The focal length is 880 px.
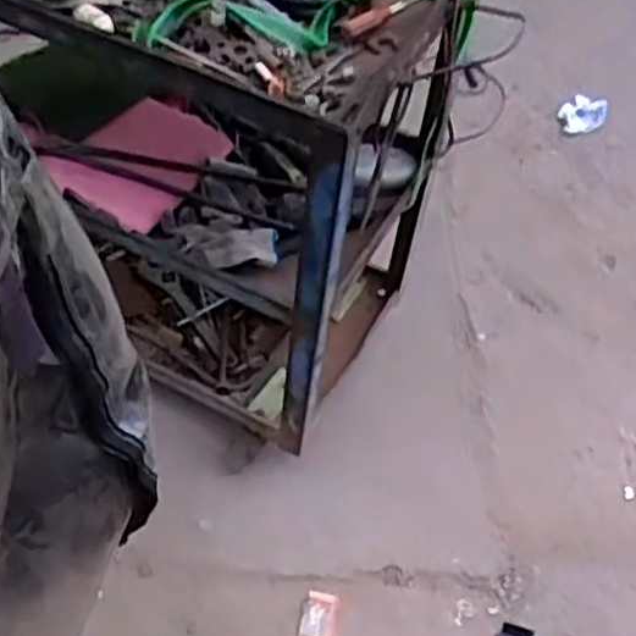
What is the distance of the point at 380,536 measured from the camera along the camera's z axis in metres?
1.36

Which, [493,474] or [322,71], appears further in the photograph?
[493,474]

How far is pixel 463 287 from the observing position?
1.63 m

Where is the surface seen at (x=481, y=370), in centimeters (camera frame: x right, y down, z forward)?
(28.3, 9.4, 157.4)

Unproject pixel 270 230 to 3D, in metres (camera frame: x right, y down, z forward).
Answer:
(-0.062, -0.112, 1.148)

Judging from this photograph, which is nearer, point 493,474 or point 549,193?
point 493,474

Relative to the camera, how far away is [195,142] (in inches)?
47.44

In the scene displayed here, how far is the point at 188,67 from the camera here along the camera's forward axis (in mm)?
913

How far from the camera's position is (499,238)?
1.72 m

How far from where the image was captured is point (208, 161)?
1201 mm

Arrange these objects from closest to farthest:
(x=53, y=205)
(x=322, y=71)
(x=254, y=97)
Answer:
(x=53, y=205)
(x=254, y=97)
(x=322, y=71)

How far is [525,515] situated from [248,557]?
0.46m

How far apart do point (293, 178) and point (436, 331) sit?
46.3 cm

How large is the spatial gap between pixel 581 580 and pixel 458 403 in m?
0.34

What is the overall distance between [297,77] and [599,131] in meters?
1.20

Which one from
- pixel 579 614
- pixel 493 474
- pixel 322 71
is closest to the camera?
pixel 322 71

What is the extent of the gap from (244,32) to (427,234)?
70.6 centimetres

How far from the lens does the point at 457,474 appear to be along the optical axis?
4.751 ft

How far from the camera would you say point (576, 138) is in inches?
76.92

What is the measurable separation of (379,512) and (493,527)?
188 mm

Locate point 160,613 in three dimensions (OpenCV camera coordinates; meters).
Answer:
(-0.224, 0.423, 1.222)

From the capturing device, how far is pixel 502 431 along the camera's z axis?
60.01 inches
